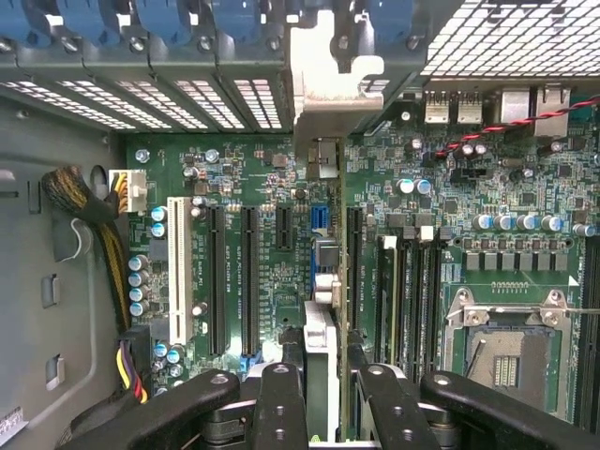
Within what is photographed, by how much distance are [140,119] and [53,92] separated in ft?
0.169

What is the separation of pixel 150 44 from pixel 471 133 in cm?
18.0

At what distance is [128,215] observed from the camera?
224mm

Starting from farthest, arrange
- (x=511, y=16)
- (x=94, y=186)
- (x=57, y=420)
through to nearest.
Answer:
1. (x=94, y=186)
2. (x=57, y=420)
3. (x=511, y=16)

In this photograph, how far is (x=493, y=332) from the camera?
222 mm

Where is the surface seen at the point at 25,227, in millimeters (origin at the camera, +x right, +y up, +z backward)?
(-115, 1, -153)

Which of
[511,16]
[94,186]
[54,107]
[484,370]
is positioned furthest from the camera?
[484,370]

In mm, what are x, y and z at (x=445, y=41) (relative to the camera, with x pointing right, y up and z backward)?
(57, 73, -142)

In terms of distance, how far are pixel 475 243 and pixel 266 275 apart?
0.418ft

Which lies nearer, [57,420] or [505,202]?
[57,420]

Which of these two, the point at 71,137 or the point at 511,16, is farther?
the point at 71,137

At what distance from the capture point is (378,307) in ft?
0.731

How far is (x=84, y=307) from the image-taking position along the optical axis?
0.194 metres

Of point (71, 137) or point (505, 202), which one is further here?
point (505, 202)

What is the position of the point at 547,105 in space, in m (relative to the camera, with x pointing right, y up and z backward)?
(0.127, 0.064, -0.187)

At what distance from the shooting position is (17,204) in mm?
148

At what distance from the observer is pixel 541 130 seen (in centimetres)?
18.7

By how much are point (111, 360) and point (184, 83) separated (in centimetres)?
17.3

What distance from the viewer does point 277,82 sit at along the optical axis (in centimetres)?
12.8

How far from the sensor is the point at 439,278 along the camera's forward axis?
22.1 cm

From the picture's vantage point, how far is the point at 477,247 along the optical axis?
8.70 inches

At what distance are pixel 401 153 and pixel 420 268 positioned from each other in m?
0.070

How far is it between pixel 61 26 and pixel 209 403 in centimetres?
11.5
